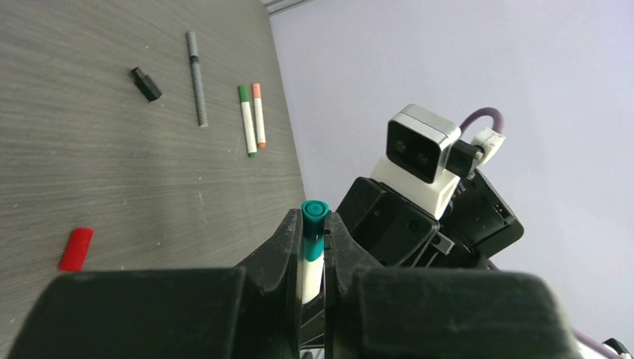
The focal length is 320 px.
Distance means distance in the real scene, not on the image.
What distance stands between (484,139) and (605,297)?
0.650 metres

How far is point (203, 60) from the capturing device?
446 millimetres

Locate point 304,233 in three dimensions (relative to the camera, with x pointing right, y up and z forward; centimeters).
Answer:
(-0.4, -1.8, 11.4)

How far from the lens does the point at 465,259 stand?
0.284 meters

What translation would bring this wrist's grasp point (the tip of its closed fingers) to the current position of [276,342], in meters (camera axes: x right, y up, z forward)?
(-0.005, -0.011, -0.092)

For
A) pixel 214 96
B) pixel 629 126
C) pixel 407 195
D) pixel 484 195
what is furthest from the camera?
pixel 629 126

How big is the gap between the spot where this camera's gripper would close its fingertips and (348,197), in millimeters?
80

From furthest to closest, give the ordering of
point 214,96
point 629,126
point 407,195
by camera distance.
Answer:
point 629,126
point 214,96
point 407,195

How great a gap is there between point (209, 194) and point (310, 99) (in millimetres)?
440

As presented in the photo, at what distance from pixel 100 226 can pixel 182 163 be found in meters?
0.122

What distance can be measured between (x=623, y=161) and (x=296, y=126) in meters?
0.656

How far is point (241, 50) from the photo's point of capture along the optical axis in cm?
57.6

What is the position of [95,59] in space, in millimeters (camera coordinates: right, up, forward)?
(-193, 107, 279)

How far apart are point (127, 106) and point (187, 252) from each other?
155mm

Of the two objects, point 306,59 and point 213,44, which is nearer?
point 213,44

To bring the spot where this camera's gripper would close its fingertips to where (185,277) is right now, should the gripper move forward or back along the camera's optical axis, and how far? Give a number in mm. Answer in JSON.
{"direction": "back", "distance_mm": 116}

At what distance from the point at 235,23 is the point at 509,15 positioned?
0.550m

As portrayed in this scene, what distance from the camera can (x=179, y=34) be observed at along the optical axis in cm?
40.6

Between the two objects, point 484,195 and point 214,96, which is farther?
point 214,96

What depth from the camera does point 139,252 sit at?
0.281 metres

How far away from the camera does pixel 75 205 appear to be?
0.778 ft

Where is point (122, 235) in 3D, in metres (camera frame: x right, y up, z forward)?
(-0.163, -0.045, 0.268)

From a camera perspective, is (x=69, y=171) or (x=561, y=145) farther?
(x=561, y=145)

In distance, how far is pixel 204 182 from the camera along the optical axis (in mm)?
391

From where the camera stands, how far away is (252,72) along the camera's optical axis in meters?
0.598

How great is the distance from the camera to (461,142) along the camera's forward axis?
203 mm

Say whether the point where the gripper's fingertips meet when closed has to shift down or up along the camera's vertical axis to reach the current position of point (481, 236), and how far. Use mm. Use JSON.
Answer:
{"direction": "down", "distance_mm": 29}
